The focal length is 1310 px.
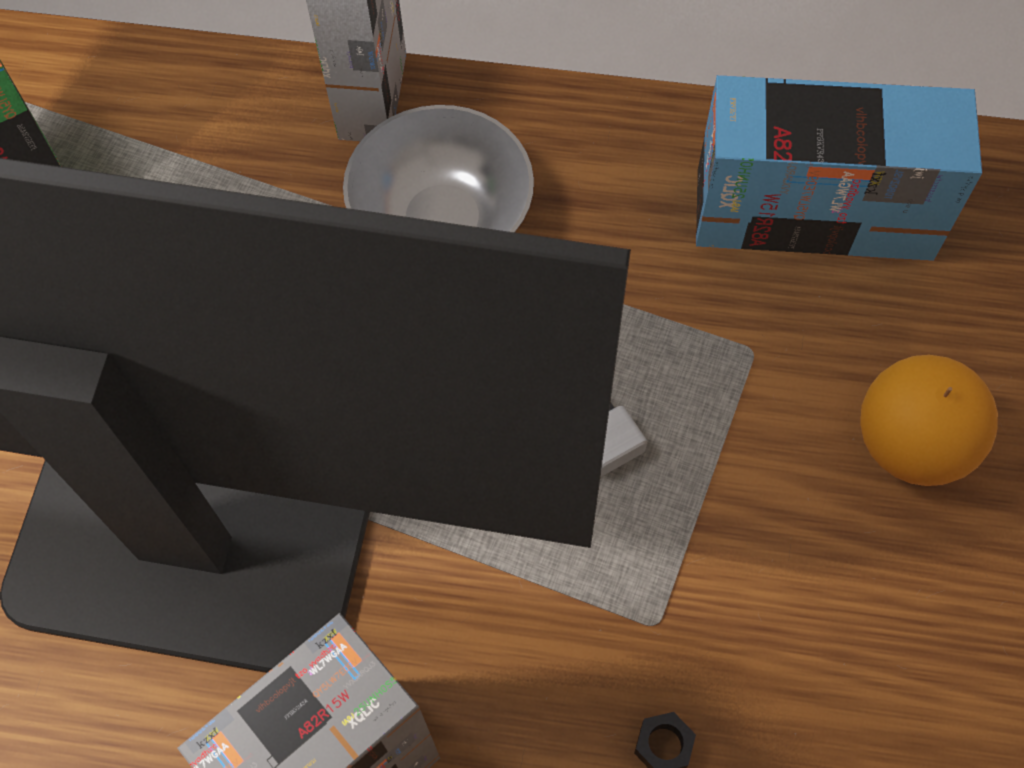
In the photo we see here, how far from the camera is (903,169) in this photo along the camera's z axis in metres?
0.832

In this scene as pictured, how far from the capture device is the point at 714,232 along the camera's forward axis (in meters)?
0.918

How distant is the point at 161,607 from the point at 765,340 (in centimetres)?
44.0

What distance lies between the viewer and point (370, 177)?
0.935 metres

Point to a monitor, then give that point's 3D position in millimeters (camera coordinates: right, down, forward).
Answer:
(277, 400), at (-110, 8, 614)

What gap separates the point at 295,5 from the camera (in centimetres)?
187.2

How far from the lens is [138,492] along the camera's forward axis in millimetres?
698

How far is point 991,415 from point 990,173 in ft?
0.777

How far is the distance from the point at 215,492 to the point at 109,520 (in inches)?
4.01

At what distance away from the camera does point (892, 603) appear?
828 mm

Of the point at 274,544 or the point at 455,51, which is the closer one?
the point at 274,544

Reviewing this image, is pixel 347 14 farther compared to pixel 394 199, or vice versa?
pixel 394 199

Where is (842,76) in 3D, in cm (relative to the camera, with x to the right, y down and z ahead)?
(45.7, -42.5, 180.6)

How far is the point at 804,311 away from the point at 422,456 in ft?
1.232

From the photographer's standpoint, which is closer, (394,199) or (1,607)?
(1,607)

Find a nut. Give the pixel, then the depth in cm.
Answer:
[671, 725], 78.3 cm

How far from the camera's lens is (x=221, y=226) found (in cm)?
47.0

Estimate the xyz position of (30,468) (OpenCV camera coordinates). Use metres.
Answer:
(-0.322, 0.057, 0.875)

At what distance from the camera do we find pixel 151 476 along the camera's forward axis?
2.218ft
